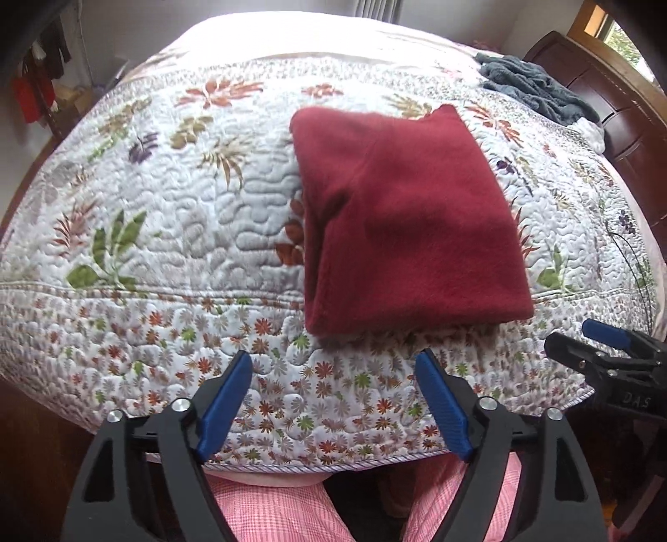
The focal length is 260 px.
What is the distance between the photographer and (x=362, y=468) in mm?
184

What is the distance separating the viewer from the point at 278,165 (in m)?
0.256

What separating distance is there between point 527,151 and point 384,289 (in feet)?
1.666

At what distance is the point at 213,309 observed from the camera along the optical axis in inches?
7.65

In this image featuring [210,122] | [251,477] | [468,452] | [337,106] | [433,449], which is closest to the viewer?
[468,452]

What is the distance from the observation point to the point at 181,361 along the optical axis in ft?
0.560

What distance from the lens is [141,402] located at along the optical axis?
5.87 inches

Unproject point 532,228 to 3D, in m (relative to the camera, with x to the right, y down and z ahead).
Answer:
(0.282, -0.078, 0.275)

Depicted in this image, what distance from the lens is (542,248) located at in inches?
10.35

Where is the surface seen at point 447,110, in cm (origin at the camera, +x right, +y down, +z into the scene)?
(17.4, -26.4, 29.6)

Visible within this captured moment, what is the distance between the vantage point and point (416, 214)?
0.202 meters

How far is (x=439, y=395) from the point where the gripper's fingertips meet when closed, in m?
0.061

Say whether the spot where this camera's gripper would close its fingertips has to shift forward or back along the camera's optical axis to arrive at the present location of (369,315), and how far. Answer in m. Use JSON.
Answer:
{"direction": "forward", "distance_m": 0.048}

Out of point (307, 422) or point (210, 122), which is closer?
point (307, 422)

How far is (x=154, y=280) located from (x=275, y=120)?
10.55 inches

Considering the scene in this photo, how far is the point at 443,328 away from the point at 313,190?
0.167 m

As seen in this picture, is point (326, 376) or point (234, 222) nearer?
point (326, 376)

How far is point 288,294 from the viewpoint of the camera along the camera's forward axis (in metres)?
0.212

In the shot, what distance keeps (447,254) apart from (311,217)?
0.117 meters

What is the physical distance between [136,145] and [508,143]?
26.14 inches

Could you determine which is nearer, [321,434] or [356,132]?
[321,434]

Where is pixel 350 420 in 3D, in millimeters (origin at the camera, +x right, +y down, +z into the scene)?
(14, 111, 185)

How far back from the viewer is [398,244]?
19.7 centimetres

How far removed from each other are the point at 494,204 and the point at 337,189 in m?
0.170

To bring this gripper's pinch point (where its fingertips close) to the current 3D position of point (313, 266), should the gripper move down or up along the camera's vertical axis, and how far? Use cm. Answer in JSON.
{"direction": "up", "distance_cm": 4.7}

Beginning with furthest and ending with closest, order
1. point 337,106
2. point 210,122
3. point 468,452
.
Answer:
point 337,106, point 210,122, point 468,452

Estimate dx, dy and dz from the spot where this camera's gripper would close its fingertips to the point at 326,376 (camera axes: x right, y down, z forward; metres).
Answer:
(-0.006, 0.038, 0.060)
